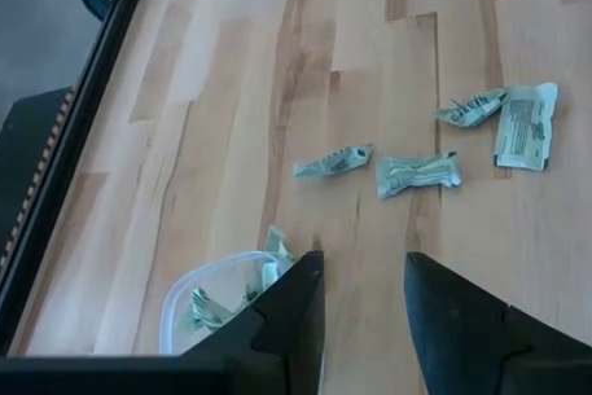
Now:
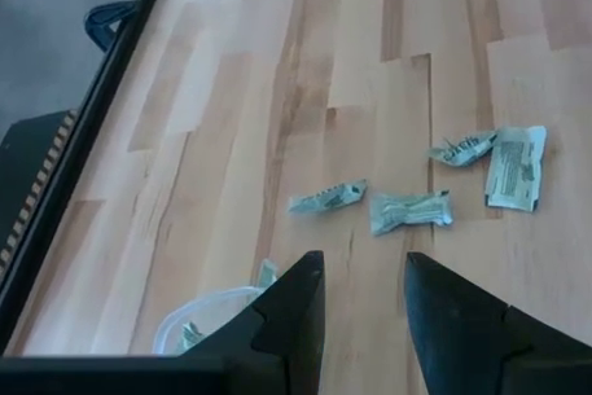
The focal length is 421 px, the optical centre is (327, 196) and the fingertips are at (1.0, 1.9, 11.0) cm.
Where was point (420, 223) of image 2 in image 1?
[428, 185]
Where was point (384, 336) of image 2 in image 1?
[392, 299]
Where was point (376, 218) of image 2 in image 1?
[382, 182]
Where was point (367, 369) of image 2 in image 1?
[375, 332]
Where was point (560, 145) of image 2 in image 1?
[571, 102]
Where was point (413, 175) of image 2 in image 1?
[420, 137]
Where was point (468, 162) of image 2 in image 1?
[476, 122]
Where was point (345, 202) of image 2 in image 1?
[351, 166]
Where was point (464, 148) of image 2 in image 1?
[472, 107]
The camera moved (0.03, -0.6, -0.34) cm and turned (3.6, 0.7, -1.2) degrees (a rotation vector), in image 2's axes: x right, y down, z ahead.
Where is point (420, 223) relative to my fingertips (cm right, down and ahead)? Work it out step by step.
In image 1: (428, 185)
Lens distortion: small
With the camera's turn undone = (428, 185) rotated by (-3.6, -0.7, 1.2) degrees = (423, 214)
Disparity in y = 214 − 223 = -9 px, too small to triangulate
Estimated depth ≈ 27.9 cm
Right of the camera = (x − centre x) × depth / focal length = (420 − 327) × 27.9 / 421 = 6.2 cm
Down from the camera = (y − centre y) × depth / focal length = (223 − 196) × 27.9 / 421 = 1.8 cm
Offset = (right, down, depth) − fingertips = (6.2, 1.8, 27.9) − (1.0, 1.9, 11.0) = (5.2, -0.1, 16.9) cm
Would closing now pinch that exact spot? no
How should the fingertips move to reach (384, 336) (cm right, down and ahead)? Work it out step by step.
In image 1: (392, 299)
Lens distortion: small
With the camera's turn undone = (392, 299) rotated by (-3.6, -0.7, 1.2) degrees = (385, 329)
Disparity in y = 329 − 336 = -7 px, too small to triangulate
Estimated depth ≈ 25.4 cm
Right of the camera = (x − centre x) × depth / focal length = (384 − 327) × 25.4 / 421 = 3.4 cm
Down from the camera = (y − centre y) × depth / focal length = (336 − 196) × 25.4 / 421 = 8.4 cm
Offset = (right, down, depth) − fingertips = (3.4, 8.4, 25.4) − (1.0, 1.9, 11.0) = (2.4, 6.5, 14.4) cm
Would closing now pinch that exact spot? no
